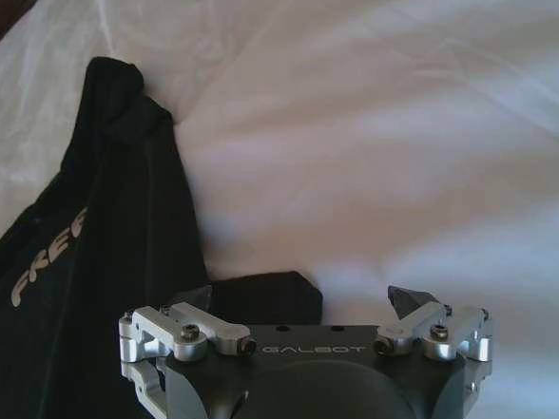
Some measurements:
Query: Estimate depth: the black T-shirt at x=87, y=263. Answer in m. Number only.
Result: 0.399
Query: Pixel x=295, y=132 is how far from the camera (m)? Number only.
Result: 0.317
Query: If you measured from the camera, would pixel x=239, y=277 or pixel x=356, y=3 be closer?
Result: pixel x=239, y=277
